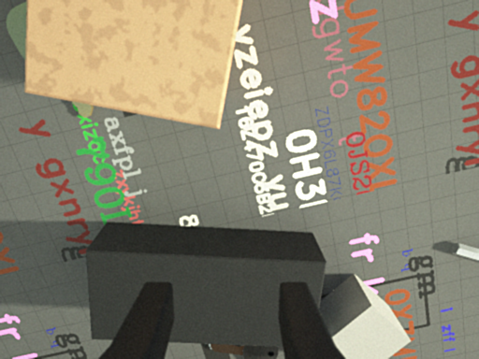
To grasp the block near <202, 277>, the jaws have to slide left.
To grasp the block near <361, 322>, the jaws have to slide right.
To grasp the surface at <460, 182>, the jaws have to slide right.
To grasp the surface at <414, 211>, the jaws have to slide right.
To grasp the surface at <138, 47>, the jaws have to slide left.
